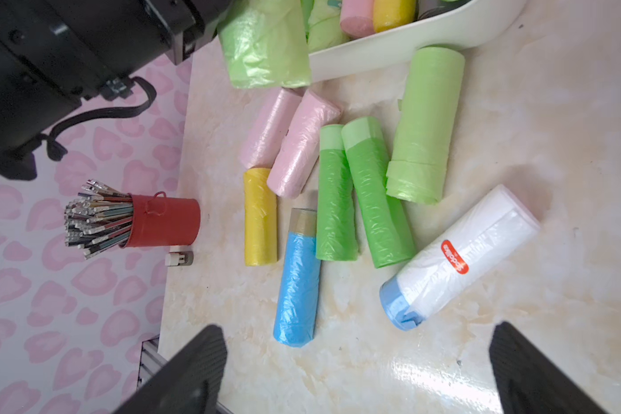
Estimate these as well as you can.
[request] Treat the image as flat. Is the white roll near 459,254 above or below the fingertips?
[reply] Above
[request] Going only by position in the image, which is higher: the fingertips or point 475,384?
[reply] The fingertips
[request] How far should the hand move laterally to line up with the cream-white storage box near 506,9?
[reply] Right by 12.5 cm
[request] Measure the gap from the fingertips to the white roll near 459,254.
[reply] Approximately 17.1 cm
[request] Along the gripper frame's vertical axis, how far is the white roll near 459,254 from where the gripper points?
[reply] Down by 7.6 cm
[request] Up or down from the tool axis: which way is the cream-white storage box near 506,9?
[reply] Up
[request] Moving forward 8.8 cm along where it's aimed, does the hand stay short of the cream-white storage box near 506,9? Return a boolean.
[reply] True
